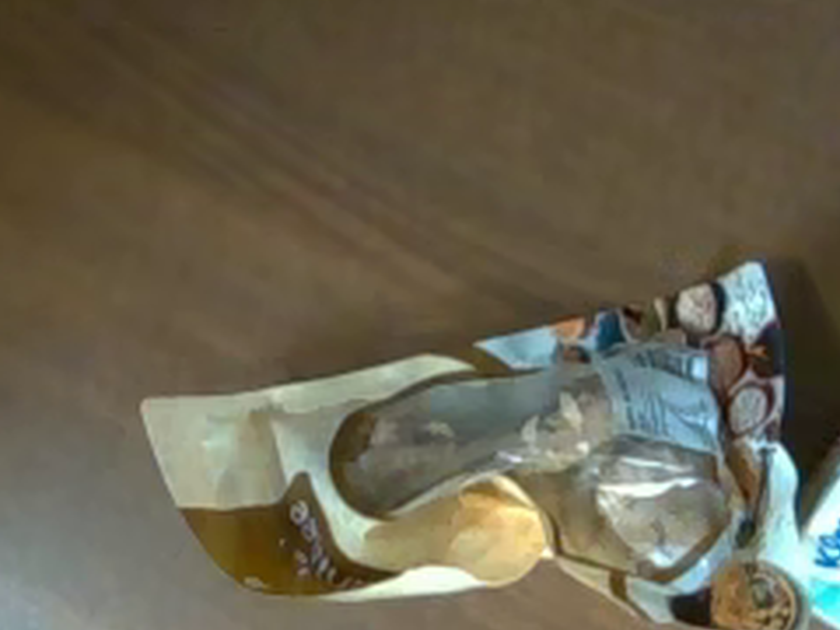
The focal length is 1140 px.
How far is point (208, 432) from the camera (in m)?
0.410
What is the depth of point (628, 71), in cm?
42.1
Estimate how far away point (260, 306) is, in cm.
44.3
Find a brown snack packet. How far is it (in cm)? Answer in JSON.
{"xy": [572, 446], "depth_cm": 36.1}
